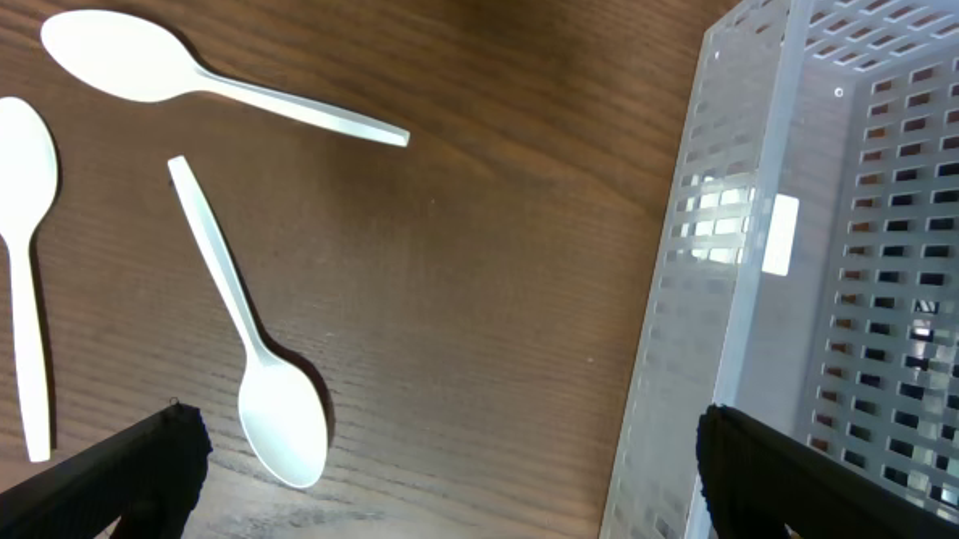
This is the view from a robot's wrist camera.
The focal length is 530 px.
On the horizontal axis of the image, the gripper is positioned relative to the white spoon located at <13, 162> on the right.
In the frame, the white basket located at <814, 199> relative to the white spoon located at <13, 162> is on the right.
